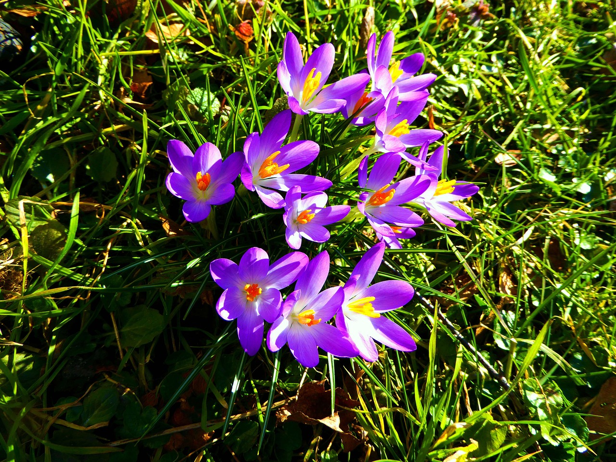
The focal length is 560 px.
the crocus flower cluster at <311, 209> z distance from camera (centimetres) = 25.2
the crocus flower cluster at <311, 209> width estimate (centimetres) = 15.3
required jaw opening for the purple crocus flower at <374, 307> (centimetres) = 4.9
